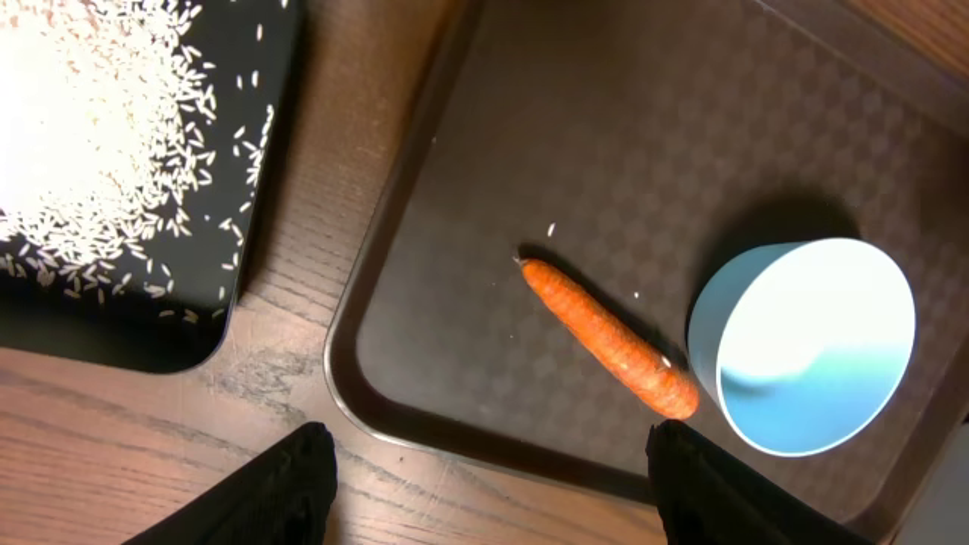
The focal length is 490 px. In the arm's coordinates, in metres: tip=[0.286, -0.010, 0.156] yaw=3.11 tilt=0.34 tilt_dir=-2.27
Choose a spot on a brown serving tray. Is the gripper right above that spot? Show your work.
Brown serving tray: pixel (668, 126)
Going straight down, the gripper lands at: (419, 279)
Offset right in the picture ≈ 0.134 m
Offset up in the picture ≈ 0.079 m
Picture right, in the arm's axes = (cos(yaw), sin(yaw)) = (cos(3.11), sin(3.11)) = (-1.000, 0.032)
Picture up, in the arm's axes = (-sin(yaw), cos(yaw)) = (-0.032, -1.000)
Move = offset right · picture right + offset up · picture up = 0.134 · (-1.000, 0.032) + 0.079 · (-0.032, -1.000) = (-0.137, -0.075) m
New position = tip + move = (0.286, -0.010) + (-0.137, -0.075) = (0.149, -0.085) m
Distance to move = √((-0.137)² + (-0.075)²) = 0.156 m
Lined up (within 0.02 m)? 0.156 ≥ 0.02, so no
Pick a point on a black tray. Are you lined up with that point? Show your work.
Black tray: pixel (118, 335)
Going straight down, the gripper lands at: (419, 279)
Offset right in the picture ≈ -0.136 m
Offset up in the picture ≈ -0.019 m
Picture right, in the arm's axes = (cos(yaw), sin(yaw)) = (cos(3.11), sin(3.11)) = (-1.000, 0.032)
Picture up, in the arm's axes = (-sin(yaw), cos(yaw)) = (-0.032, -1.000)
Move = offset right · picture right + offset up · picture up = -0.136 · (-1.000, 0.032) + (-0.019) · (-0.032, -1.000) = (0.137, 0.015) m
New position = tip + move = (0.286, -0.010) + (0.137, 0.015) = (0.423, 0.005) m
Distance to move = √(0.137² + 0.015²) = 0.138 m
Lined up (within 0.02 m)? 0.138 ≥ 0.02, so no
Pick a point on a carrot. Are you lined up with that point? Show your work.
Carrot: pixel (624, 353)
Going straight down, the gripper lands at: (419, 279)
Offset right in the picture ≈ 0.105 m
Offset up in the picture ≈ -0.039 m
Picture right, in the arm's axes = (cos(yaw), sin(yaw)) = (cos(3.11), sin(3.11)) = (-1.000, 0.032)
Picture up, in the arm's axes = (-sin(yaw), cos(yaw)) = (-0.032, -1.000)
Move = offset right · picture right + offset up · picture up = 0.105 · (-1.000, 0.032) + (-0.039) · (-0.032, -1.000) = (-0.104, 0.042) m
New position = tip + move = (0.286, -0.010) + (-0.104, 0.042) = (0.182, 0.032) m
Distance to move = √((-0.104)² + 0.042²) = 0.112 m
Lined up (within 0.02 m)? 0.112 ≥ 0.02, so no
